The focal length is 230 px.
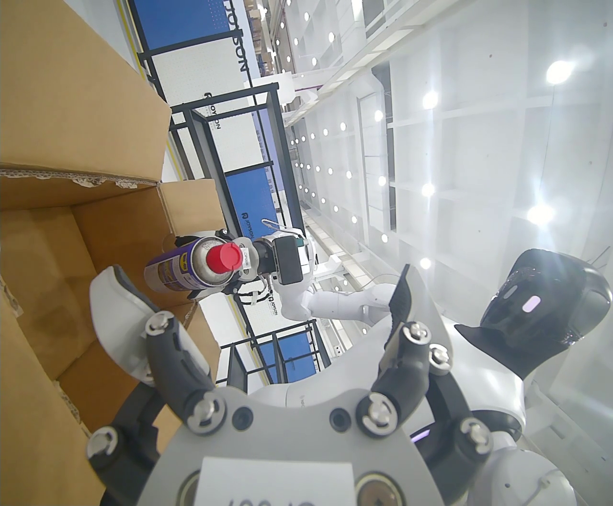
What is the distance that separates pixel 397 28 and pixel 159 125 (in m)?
6.149

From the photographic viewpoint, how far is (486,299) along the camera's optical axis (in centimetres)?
449.1

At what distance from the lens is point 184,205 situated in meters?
0.422

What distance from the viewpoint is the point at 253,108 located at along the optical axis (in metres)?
1.201

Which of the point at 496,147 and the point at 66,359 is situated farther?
the point at 496,147

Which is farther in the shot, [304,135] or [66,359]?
[304,135]

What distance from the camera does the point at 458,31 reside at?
3.745 m

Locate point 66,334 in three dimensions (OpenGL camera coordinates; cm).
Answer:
(-32.1, -11.0, -30.3)

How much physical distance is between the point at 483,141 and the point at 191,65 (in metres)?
4.859

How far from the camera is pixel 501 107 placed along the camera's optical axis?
3.584 metres

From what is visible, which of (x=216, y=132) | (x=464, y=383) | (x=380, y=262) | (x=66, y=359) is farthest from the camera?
(x=380, y=262)

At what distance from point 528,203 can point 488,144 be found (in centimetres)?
125.9

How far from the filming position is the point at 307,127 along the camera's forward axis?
8305 mm

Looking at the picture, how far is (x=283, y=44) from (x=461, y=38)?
204.31 inches

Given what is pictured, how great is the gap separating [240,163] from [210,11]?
151.1cm

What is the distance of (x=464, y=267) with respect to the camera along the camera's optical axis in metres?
4.732

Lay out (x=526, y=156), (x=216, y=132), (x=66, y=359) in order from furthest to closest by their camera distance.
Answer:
(x=526, y=156), (x=216, y=132), (x=66, y=359)

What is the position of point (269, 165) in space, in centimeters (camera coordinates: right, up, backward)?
(-29.8, 115.7, -287.1)

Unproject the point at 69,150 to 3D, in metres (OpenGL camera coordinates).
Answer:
(-0.186, 0.089, -0.177)

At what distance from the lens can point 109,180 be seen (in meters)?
0.258

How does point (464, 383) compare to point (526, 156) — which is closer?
point (464, 383)

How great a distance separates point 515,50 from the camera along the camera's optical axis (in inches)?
122.75

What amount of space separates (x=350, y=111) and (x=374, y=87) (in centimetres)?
101.6
